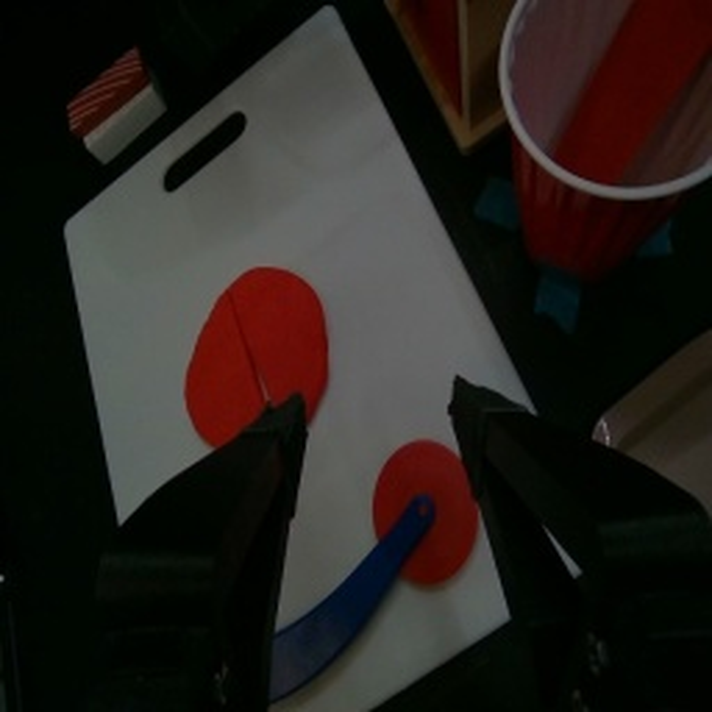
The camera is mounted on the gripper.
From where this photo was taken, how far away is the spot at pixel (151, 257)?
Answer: 378mm
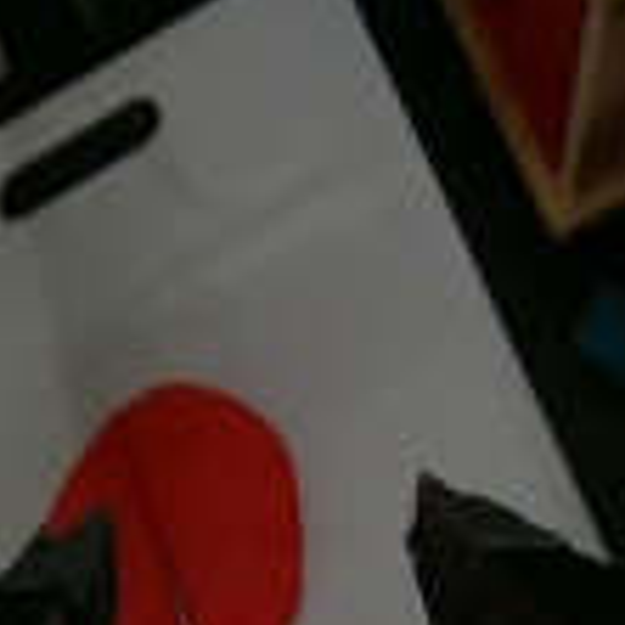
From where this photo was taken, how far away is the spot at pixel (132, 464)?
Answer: 381mm
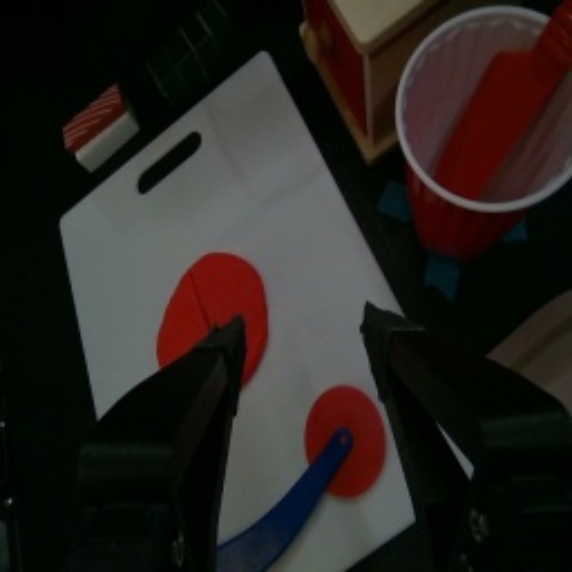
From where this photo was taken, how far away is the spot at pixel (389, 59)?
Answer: 266mm
